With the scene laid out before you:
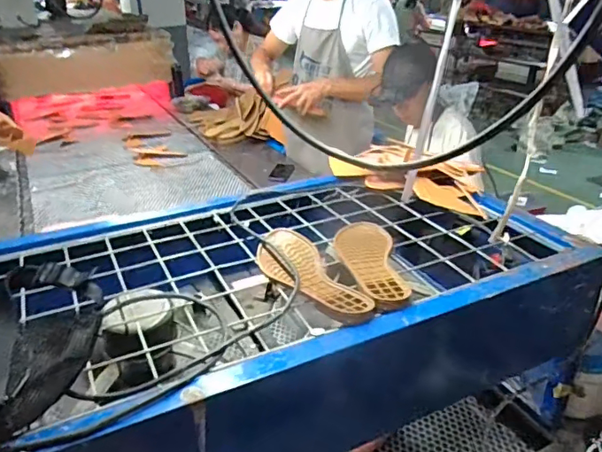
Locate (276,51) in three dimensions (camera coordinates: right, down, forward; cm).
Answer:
(-11.3, -80.7, 242.2)

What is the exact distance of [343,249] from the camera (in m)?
0.848

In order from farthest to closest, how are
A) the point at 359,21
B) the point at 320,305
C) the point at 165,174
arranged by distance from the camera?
1. the point at 165,174
2. the point at 359,21
3. the point at 320,305

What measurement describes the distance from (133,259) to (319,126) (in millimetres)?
1451

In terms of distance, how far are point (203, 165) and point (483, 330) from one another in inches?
74.12

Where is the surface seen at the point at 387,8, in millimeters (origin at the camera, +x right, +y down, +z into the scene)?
(333, -838, 2013)

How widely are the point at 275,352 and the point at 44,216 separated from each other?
180.8cm

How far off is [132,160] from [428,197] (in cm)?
201.9

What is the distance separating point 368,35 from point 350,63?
0.126 m

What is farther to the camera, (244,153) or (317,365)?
(244,153)

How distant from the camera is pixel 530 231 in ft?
2.958

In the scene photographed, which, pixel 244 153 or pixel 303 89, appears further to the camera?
pixel 244 153

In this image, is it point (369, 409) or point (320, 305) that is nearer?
point (320, 305)

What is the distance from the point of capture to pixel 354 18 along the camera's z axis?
2080 mm

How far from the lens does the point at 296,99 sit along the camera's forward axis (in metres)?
2.144

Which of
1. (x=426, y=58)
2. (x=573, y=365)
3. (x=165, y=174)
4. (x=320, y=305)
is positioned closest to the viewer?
(x=320, y=305)

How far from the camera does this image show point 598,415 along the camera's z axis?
40.25 inches

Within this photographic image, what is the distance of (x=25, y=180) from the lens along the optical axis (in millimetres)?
2463

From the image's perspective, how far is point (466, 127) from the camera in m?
1.621

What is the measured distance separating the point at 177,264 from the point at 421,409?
1.785 ft

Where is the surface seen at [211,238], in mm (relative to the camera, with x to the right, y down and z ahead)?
(-163, 23, 946)

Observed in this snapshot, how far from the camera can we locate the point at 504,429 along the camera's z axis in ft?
3.251

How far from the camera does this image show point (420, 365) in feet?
3.341
